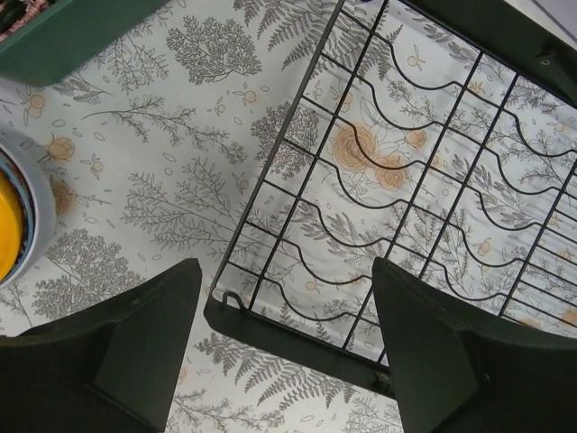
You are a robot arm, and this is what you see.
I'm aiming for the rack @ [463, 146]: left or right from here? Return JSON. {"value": "right"}
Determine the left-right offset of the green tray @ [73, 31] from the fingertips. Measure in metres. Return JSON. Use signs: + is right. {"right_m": -0.132}
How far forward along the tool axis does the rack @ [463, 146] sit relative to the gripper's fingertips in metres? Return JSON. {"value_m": 0.178}
